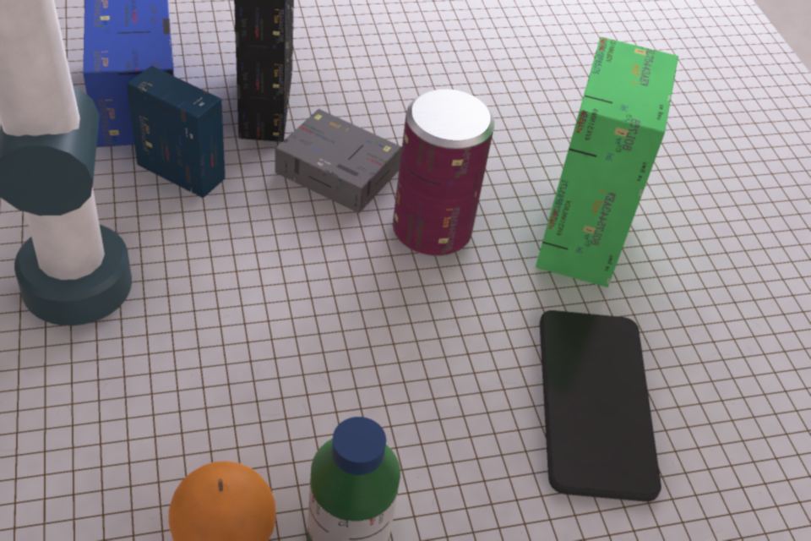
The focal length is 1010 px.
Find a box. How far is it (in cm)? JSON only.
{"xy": [177, 130], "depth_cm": 79.5}
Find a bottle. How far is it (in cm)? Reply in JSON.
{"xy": [353, 484], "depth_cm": 56.6}
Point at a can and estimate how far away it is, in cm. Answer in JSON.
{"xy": [441, 171], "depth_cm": 74.5}
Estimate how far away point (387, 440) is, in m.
0.695
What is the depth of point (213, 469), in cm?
60.4
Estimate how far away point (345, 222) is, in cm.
83.3
